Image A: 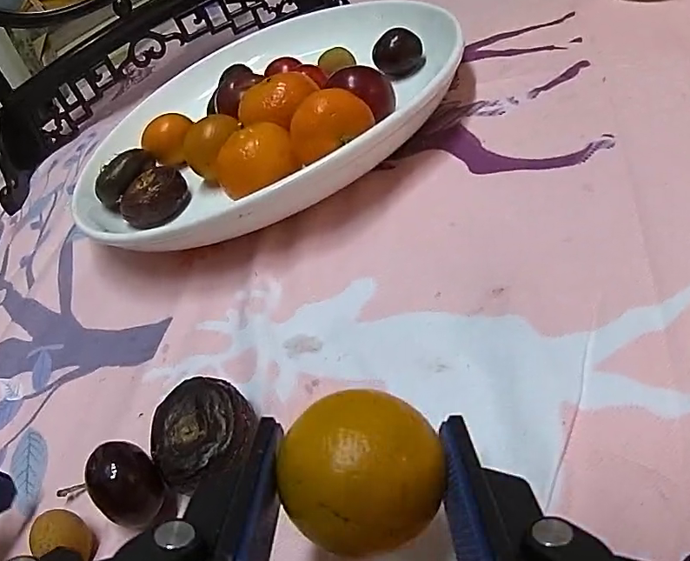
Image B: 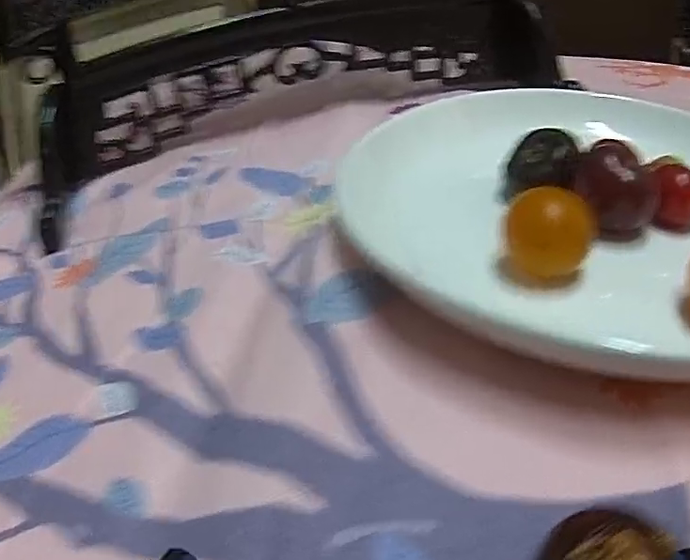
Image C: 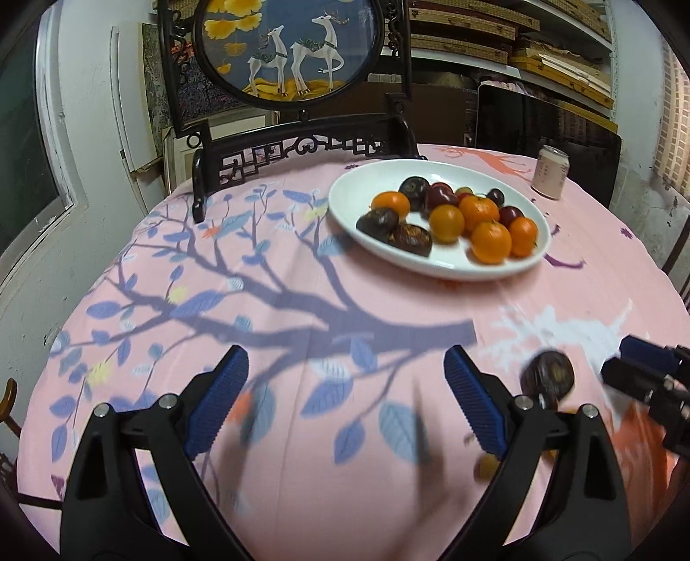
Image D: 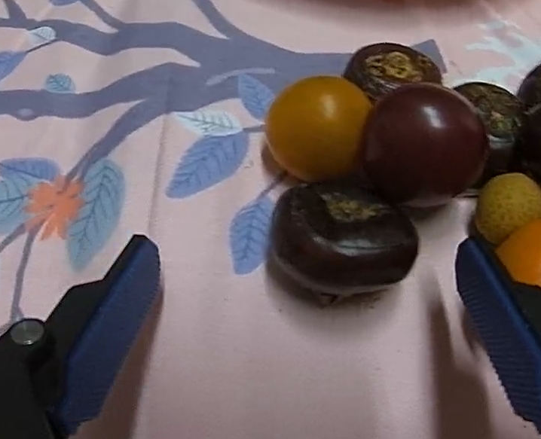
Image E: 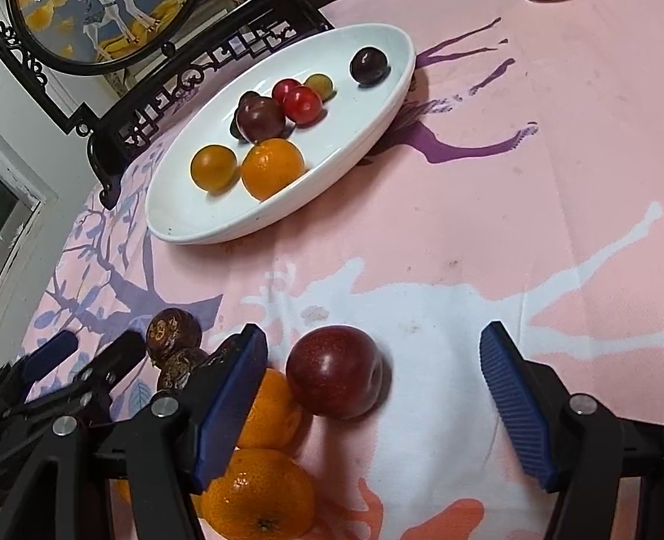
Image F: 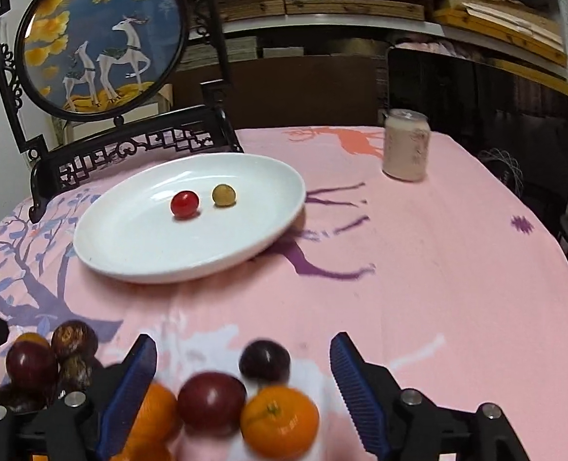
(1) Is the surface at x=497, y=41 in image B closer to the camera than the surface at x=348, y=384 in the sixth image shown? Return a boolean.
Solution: false
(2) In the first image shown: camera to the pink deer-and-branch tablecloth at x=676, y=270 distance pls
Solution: 6.1in
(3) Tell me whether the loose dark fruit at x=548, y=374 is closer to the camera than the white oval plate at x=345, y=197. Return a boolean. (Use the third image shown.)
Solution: true
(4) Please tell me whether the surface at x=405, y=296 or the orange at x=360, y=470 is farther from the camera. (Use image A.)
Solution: the surface at x=405, y=296
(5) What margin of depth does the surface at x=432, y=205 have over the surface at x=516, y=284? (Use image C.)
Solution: 2.1in
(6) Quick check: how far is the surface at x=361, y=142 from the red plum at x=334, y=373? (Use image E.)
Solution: 4.9in
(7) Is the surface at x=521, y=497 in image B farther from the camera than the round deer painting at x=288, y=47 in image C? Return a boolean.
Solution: false
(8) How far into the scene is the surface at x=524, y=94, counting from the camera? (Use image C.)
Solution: 29.5in
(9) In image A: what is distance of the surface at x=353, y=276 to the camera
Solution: 8.4in
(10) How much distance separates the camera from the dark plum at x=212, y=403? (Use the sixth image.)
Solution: 5.1in
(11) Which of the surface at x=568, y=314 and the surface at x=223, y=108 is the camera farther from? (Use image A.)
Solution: the surface at x=223, y=108
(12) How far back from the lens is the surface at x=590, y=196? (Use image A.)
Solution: 7.6in
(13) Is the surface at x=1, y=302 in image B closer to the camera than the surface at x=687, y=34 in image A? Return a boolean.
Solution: false
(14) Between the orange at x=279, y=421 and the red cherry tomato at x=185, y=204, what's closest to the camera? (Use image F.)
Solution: the orange
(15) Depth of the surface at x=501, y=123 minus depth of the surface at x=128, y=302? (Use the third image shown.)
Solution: 25.5in
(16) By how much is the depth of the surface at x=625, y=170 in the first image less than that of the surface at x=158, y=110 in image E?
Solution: 10.9in
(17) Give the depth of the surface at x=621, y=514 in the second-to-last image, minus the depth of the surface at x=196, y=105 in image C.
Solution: -37.0in
